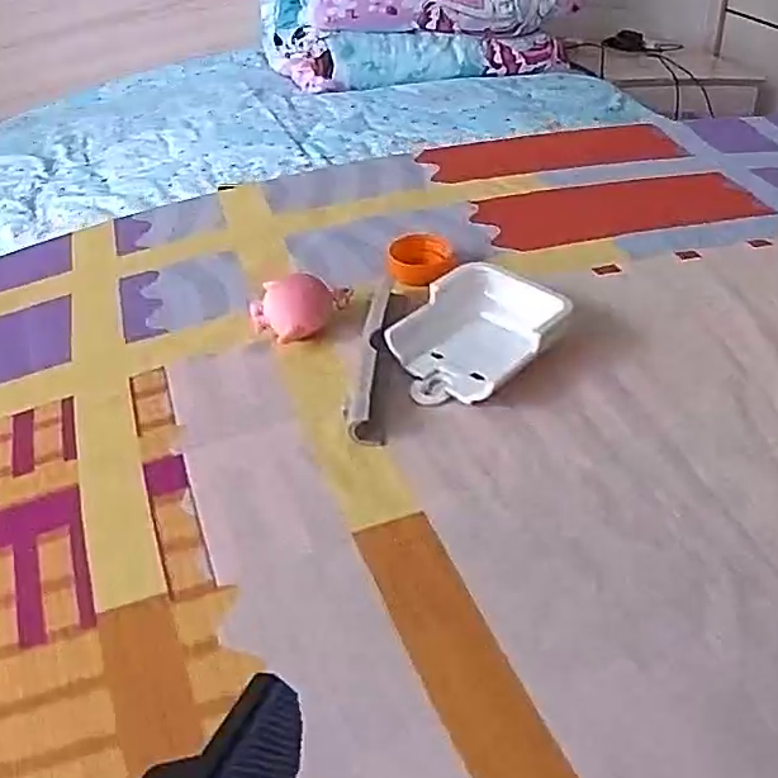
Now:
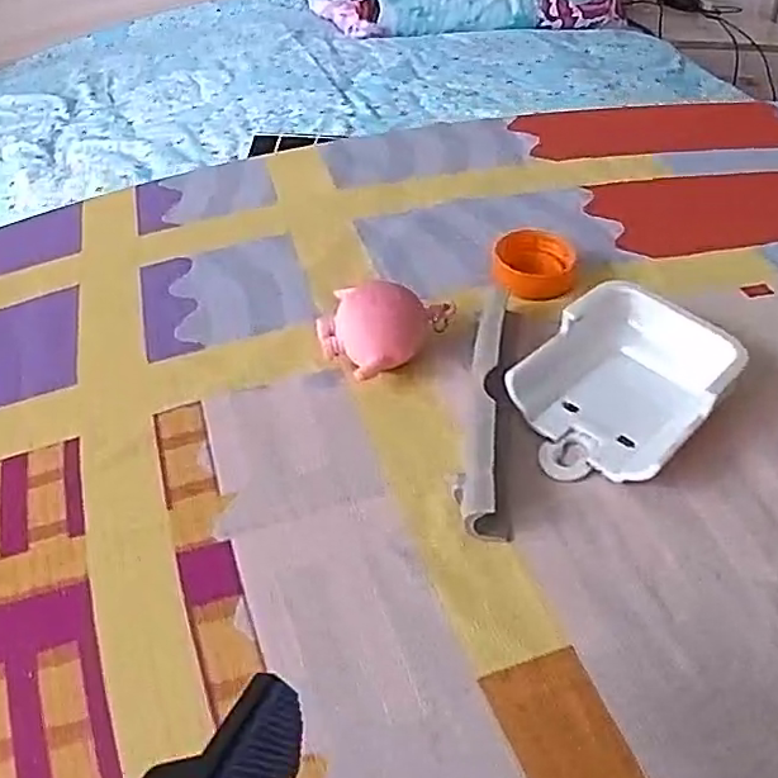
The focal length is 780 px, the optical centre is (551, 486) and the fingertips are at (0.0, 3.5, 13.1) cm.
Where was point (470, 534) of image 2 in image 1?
[354, 441]
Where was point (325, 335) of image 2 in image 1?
[255, 314]
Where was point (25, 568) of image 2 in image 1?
[31, 482]
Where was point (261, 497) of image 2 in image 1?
[206, 425]
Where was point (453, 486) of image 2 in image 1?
[342, 409]
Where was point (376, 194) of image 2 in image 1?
[305, 217]
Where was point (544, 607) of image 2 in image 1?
[403, 486]
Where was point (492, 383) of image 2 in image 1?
[375, 339]
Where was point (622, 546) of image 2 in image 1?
[467, 446]
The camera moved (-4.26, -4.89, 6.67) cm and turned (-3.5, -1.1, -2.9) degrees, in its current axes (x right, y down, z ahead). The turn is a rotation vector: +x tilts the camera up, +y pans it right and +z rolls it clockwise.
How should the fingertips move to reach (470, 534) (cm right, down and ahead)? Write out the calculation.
Match in image 1: (354, 441)
Lens distortion: small
Corrected for the turn = (354, 441) rotated by (3.5, 1.1, 2.9) degrees = (372, 384)
Disparity in y = 384 - 534 = -150 px
Pixels from centre = 384 - 486 = -102 px
Depth = (focal length * move down - pixels from centre * move ahead) / disparity = (780 * (-4.89) - (-102) * 6.67) / (-150) = (-3814.2 - (-680.34)) / (-150) = -3133.86 / (-150) = 20.9 cm
Right of the camera = (x - centre x) * depth / focal length = (470 - 551) * 20.9 / 780 = -2.2 cm
Down from the camera = (y - centre y) * depth / focal length = (534 - 486) * 20.9 / 780 = 1.3 cm
From the fingertips = (right, down, depth) - fingertips = (-2.2, 1.3, 20.9) - (0.0, 3.5, 13.1) = (-2.2, -2.2, 7.8) cm
Is that point where the fingertips would close? no
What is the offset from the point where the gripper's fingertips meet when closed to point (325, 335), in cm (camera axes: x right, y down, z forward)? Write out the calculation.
Match in image 1: (255, 314)
Lens distortion: too large to triangulate
Depth ≈ 23.4 cm
Right of the camera ≈ -7.1 cm
Down from the camera ≈ -4.7 cm
From the fingertips = (right, down, depth) - fingertips = (-7.1, -4.7, 23.4) - (0.0, 3.5, 13.1) = (-7.1, -8.2, 10.3) cm
Is that point where the fingertips would close? no
